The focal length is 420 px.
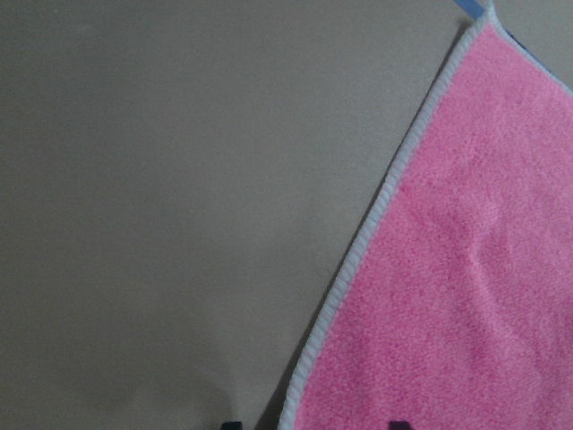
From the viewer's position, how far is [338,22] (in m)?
0.20

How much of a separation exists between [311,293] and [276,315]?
0.060 feet

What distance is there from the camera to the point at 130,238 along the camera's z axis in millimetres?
161

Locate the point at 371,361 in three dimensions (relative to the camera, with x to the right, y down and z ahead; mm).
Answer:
(38, 64, 185)

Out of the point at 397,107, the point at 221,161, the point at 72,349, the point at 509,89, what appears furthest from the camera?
the point at 509,89

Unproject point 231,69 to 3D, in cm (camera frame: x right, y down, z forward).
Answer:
(-2.4, -6.4, 18.0)

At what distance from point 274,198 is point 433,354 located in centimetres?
10.5

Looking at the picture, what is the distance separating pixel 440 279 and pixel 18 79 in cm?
19.8

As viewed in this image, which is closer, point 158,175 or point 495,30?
point 158,175

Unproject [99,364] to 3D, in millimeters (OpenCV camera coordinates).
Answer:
(-69, 54, 153)

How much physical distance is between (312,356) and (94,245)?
0.325 ft

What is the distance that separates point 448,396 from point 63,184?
19.1cm

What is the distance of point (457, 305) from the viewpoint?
0.20 m

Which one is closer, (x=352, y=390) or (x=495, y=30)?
(x=352, y=390)

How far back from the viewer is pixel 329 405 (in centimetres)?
17.7

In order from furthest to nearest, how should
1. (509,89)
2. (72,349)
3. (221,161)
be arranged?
(509,89), (221,161), (72,349)

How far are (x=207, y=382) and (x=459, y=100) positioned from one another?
0.18 m

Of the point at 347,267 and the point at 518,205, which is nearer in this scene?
the point at 347,267

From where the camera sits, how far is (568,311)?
22.3 centimetres

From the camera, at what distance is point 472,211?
0.21m

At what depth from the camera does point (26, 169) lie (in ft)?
0.50

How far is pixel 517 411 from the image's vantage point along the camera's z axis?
20.6 cm

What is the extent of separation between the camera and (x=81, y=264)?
0.15 m
